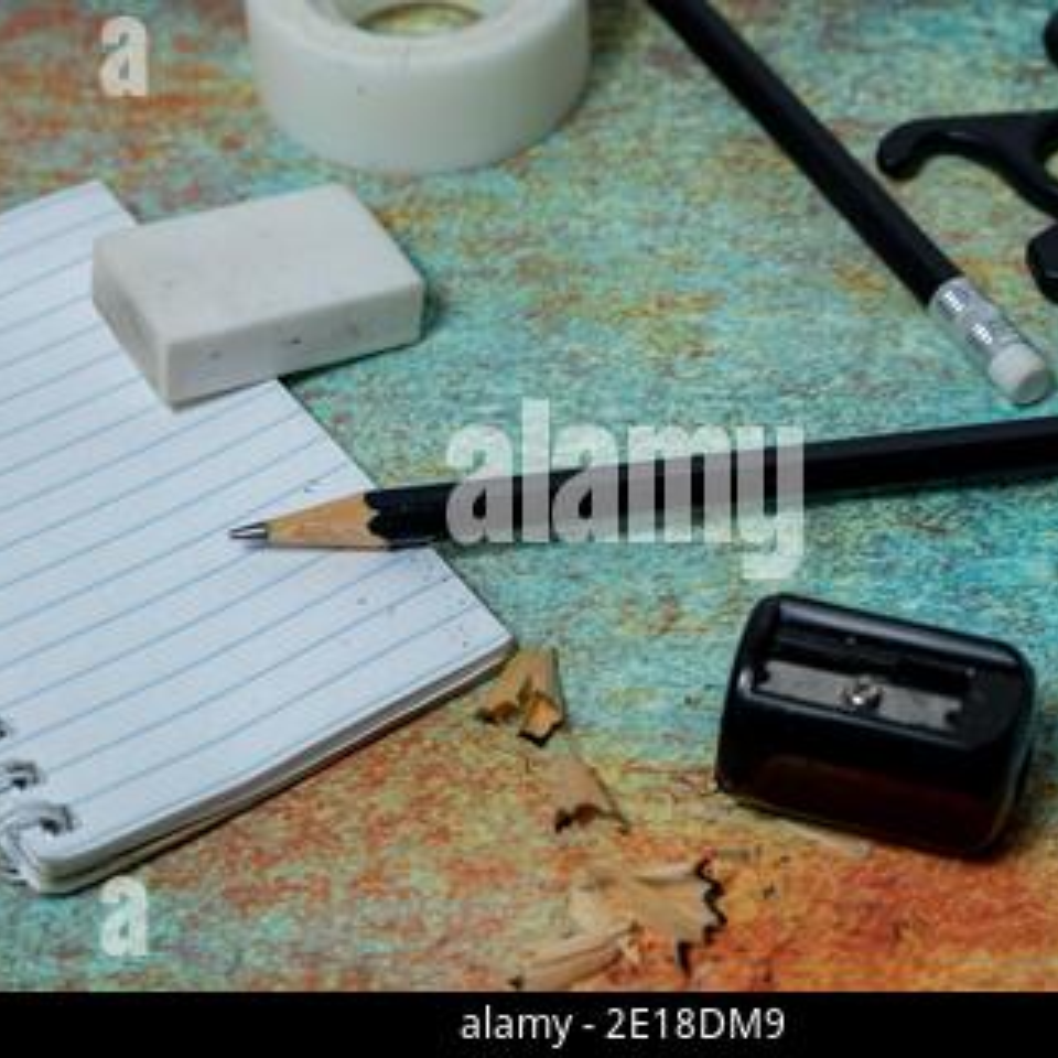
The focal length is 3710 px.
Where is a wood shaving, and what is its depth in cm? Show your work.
Position in the image: (656, 900)
Endpoints: (576, 891), (722, 914)
Size in pixels = √((722 - 576)² + (914 - 891)²) = 148 px
Real size ≈ 1.7 cm
Distance from the camera = focal length × real size / size in pixels = 3710 × 1.7 / 148 = 42.6 cm
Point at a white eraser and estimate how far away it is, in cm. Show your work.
Position in the image: (256, 292)
Endpoints: (97, 305), (418, 276)
Size in pixels = √((418 - 97)² + (305 - 276)²) = 322 px
Real size ≈ 4.1 cm
Distance from the camera = focal length × real size / size in pixels = 3710 × 4.1 / 322 = 47.2 cm
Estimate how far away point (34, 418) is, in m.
0.47
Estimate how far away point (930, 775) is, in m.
0.41
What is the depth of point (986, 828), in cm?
41.1
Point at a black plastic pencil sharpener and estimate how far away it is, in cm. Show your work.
Position in the image: (877, 725)
Endpoints: (729, 689), (1026, 762)
Size in pixels = √((1026 - 729)² + (762 - 689)²) = 306 px
Real size ≈ 3.4 cm
Distance from the camera = focal length × real size / size in pixels = 3710 × 3.4 / 306 = 41.2 cm
